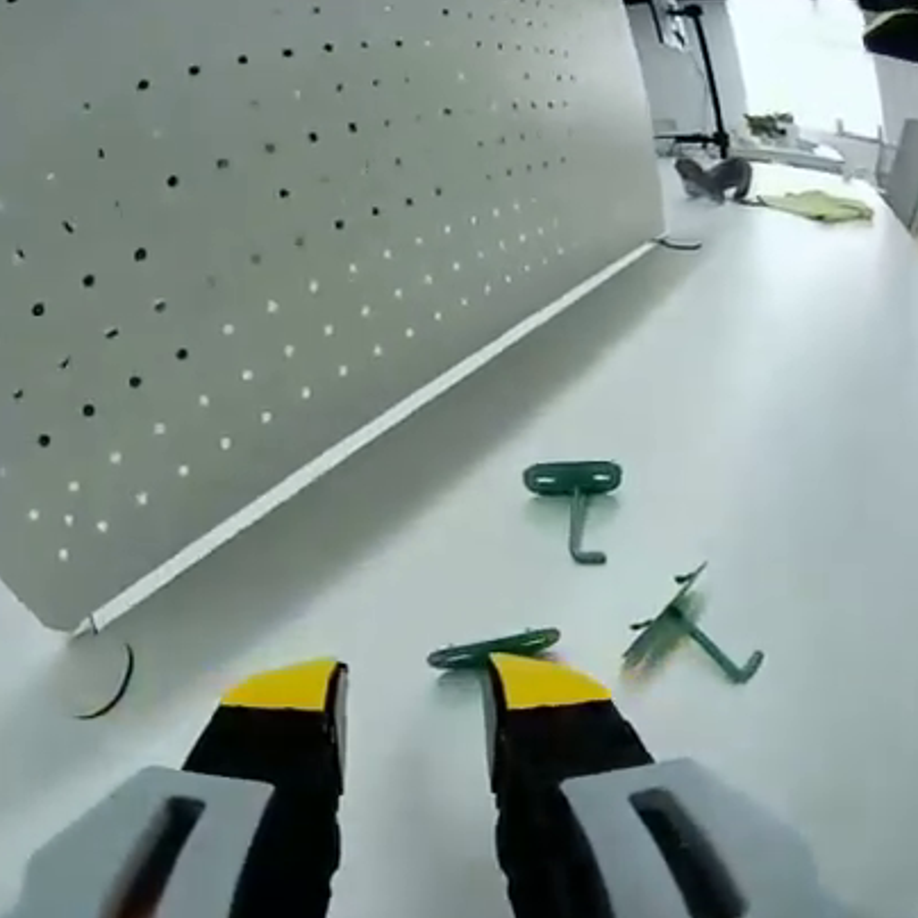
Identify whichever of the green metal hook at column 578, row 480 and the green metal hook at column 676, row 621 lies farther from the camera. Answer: the green metal hook at column 578, row 480
